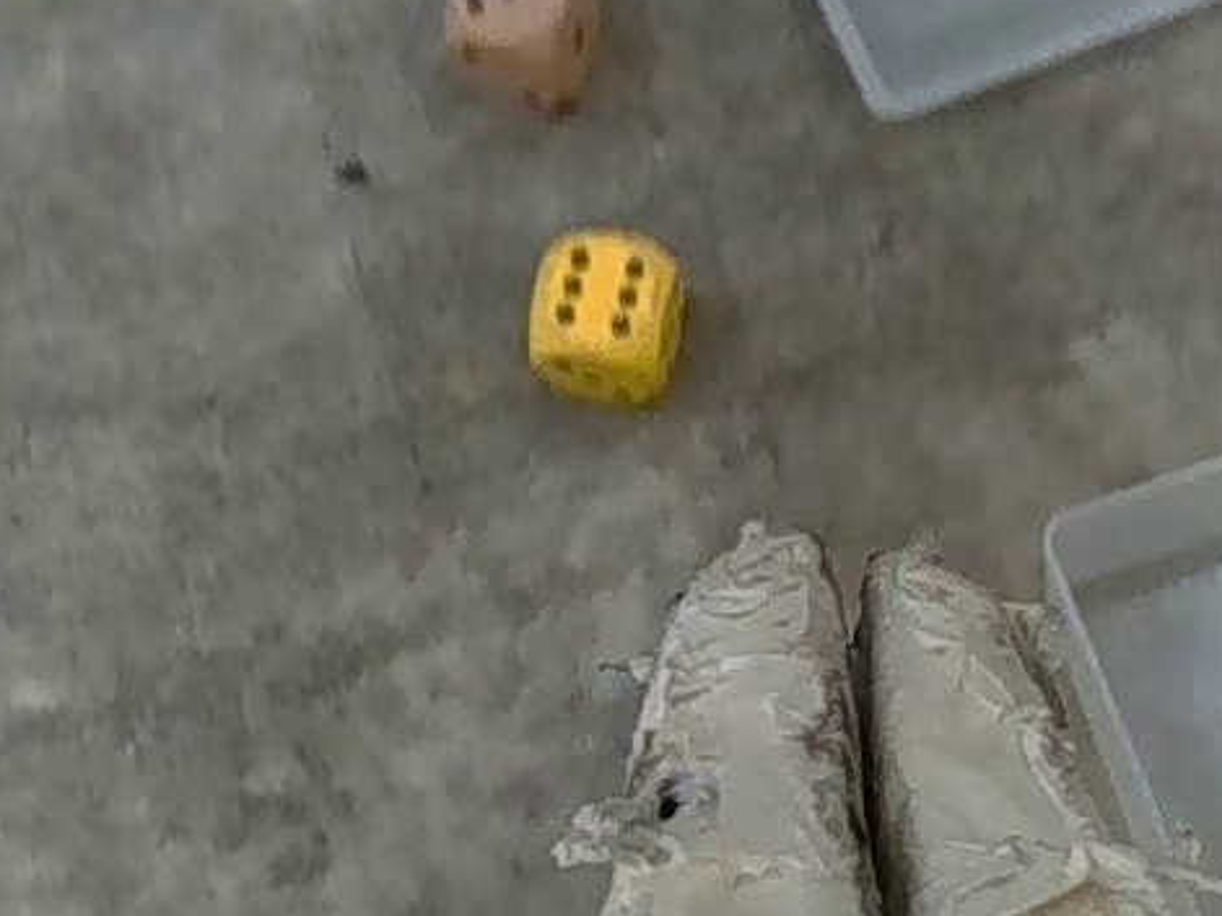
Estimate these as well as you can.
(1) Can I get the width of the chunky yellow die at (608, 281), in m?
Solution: ~0.056 m.
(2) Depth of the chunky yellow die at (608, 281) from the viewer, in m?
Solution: ~0.625 m.
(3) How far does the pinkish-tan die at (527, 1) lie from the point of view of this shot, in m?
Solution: ~0.651 m.
